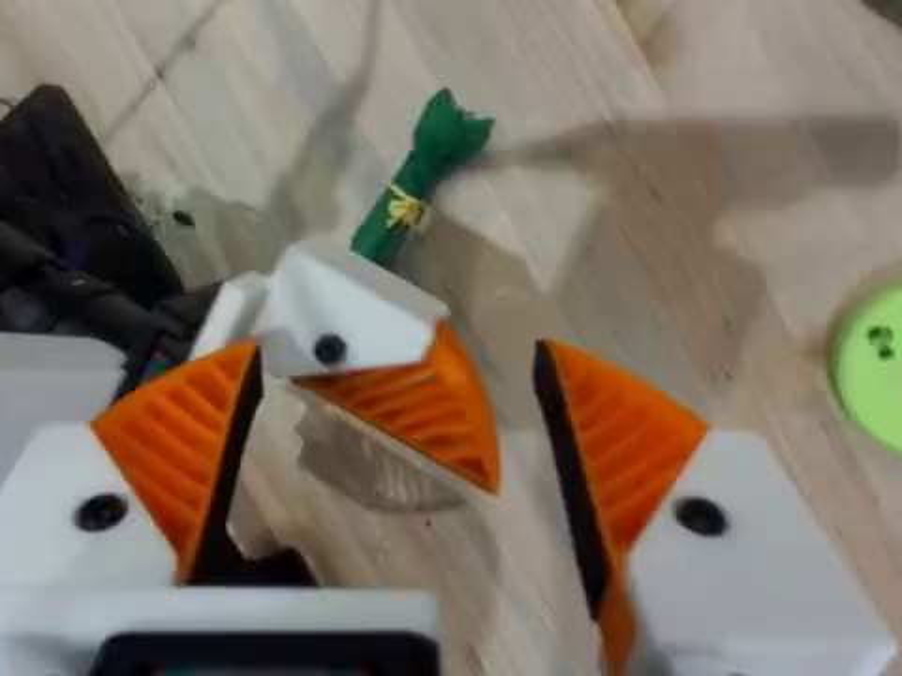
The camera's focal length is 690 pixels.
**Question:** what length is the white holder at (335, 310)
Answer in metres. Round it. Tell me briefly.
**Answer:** Tip to tip, the white holder at (335, 310) measures about 0.06m.

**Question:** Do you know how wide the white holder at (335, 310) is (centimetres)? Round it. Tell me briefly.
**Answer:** From the image, the width of the white holder at (335, 310) is estimated at 4cm.

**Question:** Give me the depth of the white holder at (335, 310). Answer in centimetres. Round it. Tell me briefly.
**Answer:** From the viewpoint of this photo, the white holder at (335, 310) is 20cm away.

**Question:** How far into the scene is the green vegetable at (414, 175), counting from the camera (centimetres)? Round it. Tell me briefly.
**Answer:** The green vegetable at (414, 175) has a depth from the camera of 35cm.

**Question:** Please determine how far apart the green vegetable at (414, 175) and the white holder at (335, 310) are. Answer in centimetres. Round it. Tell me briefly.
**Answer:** Going straight from the green vegetable at (414, 175) to the white holder at (335, 310) covers 17cm.

